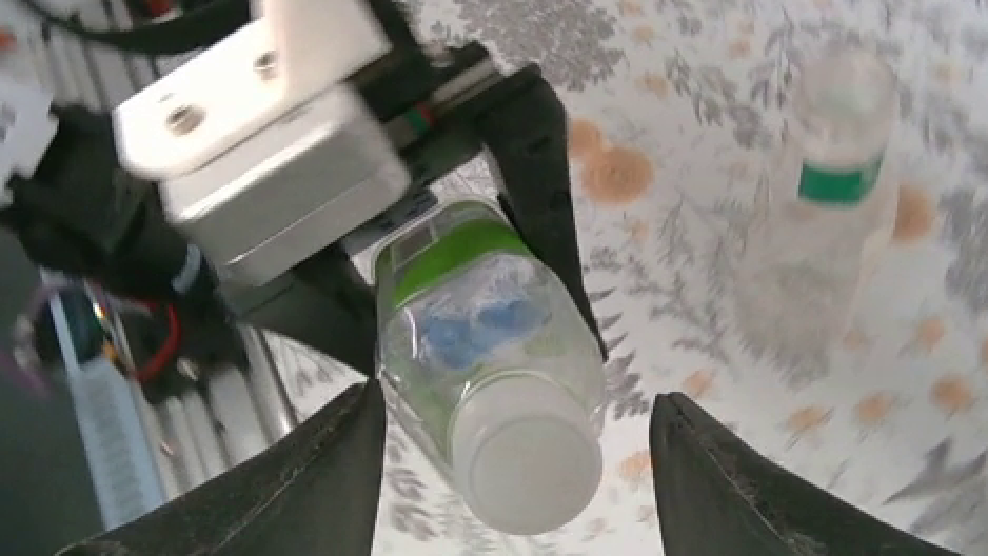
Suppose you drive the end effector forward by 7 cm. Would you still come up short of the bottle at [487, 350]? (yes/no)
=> no
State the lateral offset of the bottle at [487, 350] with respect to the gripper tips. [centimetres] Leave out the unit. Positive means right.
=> -0.8
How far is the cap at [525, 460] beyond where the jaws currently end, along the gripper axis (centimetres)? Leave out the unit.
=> 0.6
